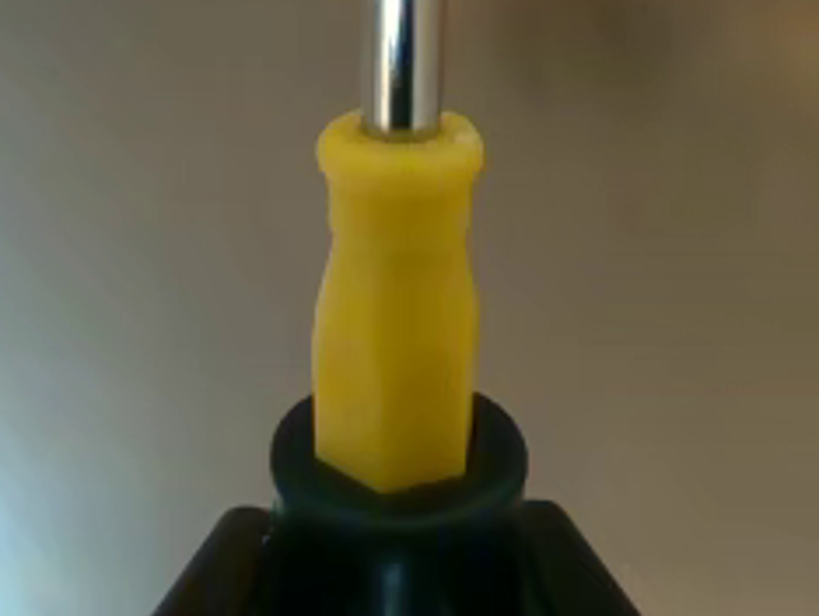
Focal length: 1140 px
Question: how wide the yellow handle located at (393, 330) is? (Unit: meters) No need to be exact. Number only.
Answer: 0.01

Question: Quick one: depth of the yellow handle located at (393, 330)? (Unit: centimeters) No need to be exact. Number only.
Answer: 8

